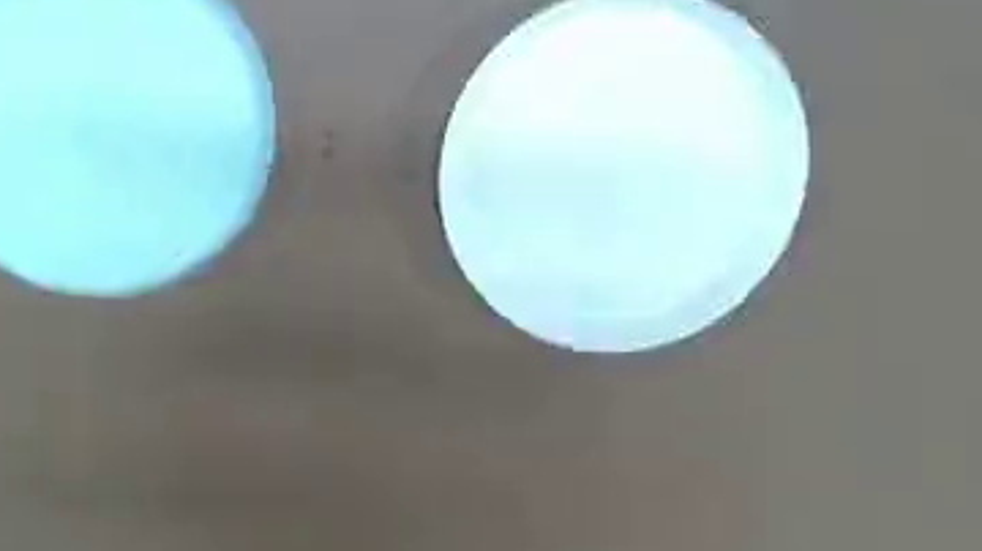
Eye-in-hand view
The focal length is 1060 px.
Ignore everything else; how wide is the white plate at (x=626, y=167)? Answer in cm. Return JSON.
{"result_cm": 18.4}
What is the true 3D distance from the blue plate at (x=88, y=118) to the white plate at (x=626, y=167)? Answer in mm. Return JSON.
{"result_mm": 268}
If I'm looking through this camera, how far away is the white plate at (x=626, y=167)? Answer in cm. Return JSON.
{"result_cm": 53.7}
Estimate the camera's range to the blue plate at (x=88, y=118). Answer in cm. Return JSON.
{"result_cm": 50.8}
